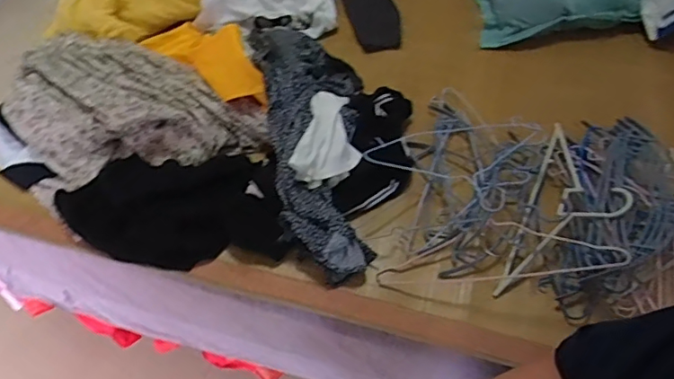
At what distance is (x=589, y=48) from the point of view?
53.77 inches

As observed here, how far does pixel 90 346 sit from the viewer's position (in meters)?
1.458

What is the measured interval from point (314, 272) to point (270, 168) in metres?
0.239

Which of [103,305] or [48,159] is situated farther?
[103,305]

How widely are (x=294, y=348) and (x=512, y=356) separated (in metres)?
0.428

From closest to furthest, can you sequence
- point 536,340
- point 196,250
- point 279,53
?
point 536,340 → point 196,250 → point 279,53

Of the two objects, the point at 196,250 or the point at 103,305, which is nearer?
the point at 196,250

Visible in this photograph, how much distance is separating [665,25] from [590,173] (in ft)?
1.864

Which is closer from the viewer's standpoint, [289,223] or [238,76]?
[289,223]

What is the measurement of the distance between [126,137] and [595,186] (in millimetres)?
956

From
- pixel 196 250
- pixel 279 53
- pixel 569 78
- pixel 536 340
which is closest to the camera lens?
pixel 536 340

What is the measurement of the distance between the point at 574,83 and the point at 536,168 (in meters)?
0.379

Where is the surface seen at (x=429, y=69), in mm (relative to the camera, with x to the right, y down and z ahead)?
(234, -304, 1381)

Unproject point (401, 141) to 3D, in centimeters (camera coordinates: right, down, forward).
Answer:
(13.3, -10.0, 113.1)

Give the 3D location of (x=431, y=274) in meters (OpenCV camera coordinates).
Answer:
(0.172, 0.154, 0.987)

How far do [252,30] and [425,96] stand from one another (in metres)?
0.469

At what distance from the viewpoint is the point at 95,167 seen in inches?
43.17

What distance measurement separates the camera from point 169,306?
1115 millimetres

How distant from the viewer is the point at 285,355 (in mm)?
1132

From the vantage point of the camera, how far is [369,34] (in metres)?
1.367

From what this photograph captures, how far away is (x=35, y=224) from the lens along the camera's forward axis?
105.1 centimetres

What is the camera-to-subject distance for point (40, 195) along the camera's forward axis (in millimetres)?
1078

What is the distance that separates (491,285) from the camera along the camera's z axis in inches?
38.66
